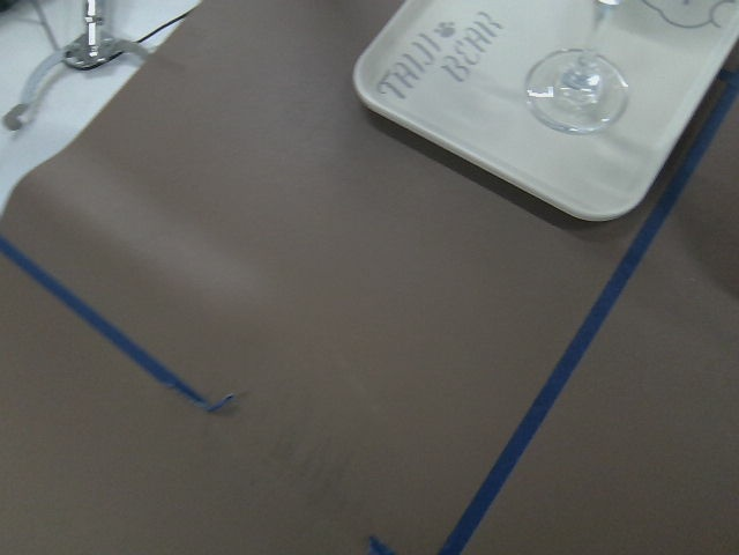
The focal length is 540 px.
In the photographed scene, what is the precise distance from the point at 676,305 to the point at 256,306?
26.9cm

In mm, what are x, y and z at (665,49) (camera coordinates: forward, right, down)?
(390, 216, -169)

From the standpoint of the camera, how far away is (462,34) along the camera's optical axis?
0.419 metres

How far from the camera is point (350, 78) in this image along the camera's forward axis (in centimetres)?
42.0

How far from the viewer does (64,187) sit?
42.1 centimetres

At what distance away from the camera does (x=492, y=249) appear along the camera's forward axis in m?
0.359

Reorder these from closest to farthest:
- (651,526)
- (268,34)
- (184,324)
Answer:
(651,526)
(184,324)
(268,34)

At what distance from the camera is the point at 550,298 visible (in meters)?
0.343

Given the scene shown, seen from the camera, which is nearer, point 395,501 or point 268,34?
point 395,501

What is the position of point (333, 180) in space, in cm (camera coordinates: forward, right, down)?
(39.2, -2.7, -7.3)

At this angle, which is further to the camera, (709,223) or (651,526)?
(709,223)

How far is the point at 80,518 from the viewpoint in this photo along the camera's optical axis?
337 mm

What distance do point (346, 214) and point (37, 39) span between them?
48.5 cm

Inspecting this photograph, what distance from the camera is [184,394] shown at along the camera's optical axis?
0.353 m

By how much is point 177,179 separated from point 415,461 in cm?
26.9

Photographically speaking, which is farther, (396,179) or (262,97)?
(262,97)

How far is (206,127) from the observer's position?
0.422 metres

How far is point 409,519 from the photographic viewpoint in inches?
12.32

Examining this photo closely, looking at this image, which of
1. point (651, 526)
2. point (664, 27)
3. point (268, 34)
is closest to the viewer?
point (651, 526)

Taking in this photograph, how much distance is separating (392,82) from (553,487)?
30.3 cm

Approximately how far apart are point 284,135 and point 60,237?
0.186 m

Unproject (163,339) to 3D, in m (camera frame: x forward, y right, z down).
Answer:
(0.369, -0.142, 0.040)

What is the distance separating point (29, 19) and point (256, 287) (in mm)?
506
